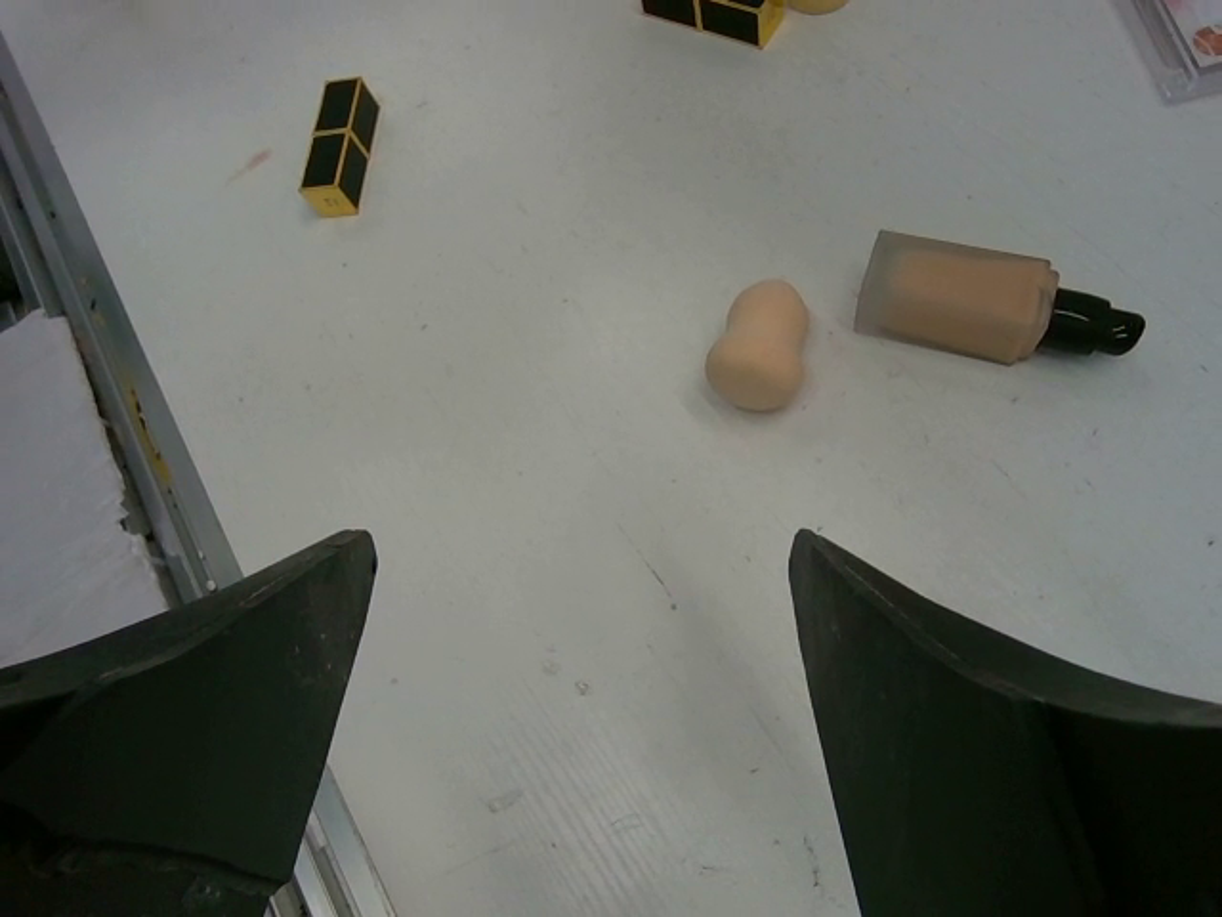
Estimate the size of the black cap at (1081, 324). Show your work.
Physical size ~ 3.2 cm
Edges: (1050, 317), (1139, 339)
Size in pixels = sqrt((1139 - 1050)**2 + (339 - 317)**2) = 92 px
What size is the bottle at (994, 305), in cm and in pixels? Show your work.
Physical size ~ 10.0 cm
Edges: (865, 280), (1140, 335)
Size in pixels = sqrt((1140 - 865)**2 + (335 - 280)**2) = 280 px
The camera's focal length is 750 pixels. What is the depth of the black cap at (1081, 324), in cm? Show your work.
Depth = focal length * physical size / size in pixels = 750 * 3.2 / 92 = 26.1 cm
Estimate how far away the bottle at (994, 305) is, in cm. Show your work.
Depth = focal length * physical size / size in pixels = 750 * 10.0 / 280 = 26.8 cm
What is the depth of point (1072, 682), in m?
0.079
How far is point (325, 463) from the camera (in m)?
0.355
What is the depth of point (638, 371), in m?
0.336
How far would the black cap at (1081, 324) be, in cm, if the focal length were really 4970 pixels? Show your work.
Depth = focal length * physical size / size in pixels = 4970 * 3.2 / 92 = 172.9 cm
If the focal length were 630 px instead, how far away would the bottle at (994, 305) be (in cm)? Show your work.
Depth = focal length * physical size / size in pixels = 630 * 10.0 / 280 = 22.5 cm
